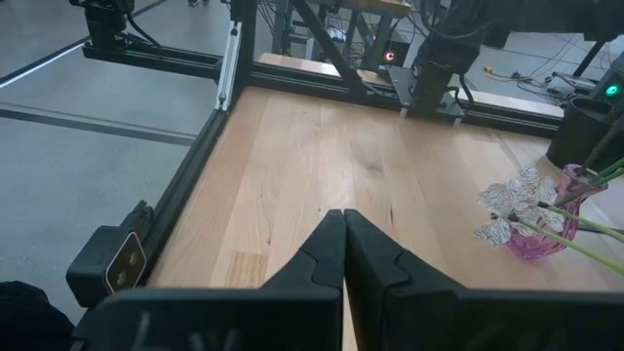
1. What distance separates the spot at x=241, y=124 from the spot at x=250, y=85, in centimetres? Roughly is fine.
13 cm or so.
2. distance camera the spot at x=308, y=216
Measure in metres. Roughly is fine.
Approximately 0.36 m.
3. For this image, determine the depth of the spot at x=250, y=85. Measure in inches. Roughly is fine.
I'd estimate 23 in.
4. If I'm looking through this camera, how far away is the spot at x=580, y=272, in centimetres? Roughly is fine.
That's 36 cm.
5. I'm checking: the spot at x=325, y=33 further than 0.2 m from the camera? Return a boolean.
True
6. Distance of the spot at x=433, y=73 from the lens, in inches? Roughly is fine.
About 22 in from the camera.
